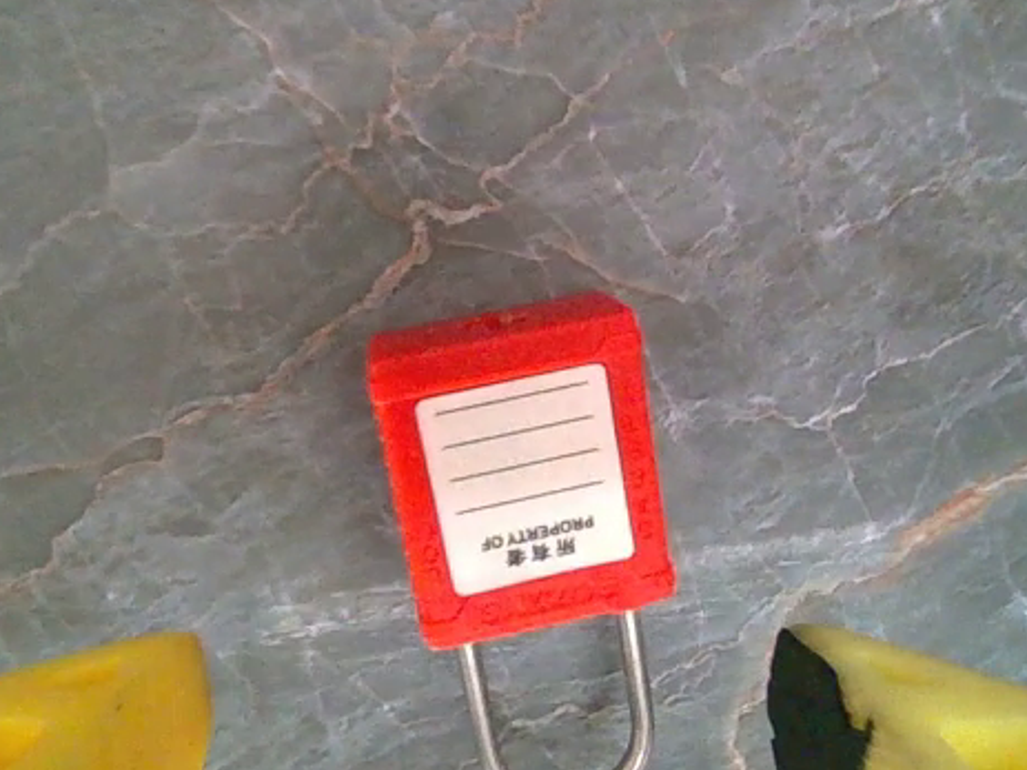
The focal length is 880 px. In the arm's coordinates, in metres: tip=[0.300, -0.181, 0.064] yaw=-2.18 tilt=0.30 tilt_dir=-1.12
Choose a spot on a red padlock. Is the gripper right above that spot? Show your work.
Red padlock: pixel (524, 469)
Going straight down, the gripper lands at: (449, 552)
Error right in the picture ≈ 0.011 m
Error up in the picture ≈ 0.012 m
Picture right, in the arm's axes = (cos(yaw), sin(yaw)) = (cos(-2.18), sin(-2.18)) = (-0.572, -0.820)
Picture up, in the arm's axes = (-sin(yaw), cos(yaw)) = (0.820, -0.572)
Move = error right × picture right + error up × picture up = 0.011 × (-0.572, -0.820) + 0.012 × (0.820, -0.572) = (0.004, -0.016) m
New position = tip + move = (0.300, -0.181) + (0.004, -0.016) = (0.304, -0.197) m
Length of the move = √(0.004² + (-0.016)²) = 0.016 m
Lined up (within 0.02 m)? 0.016 < 0.02, so yes
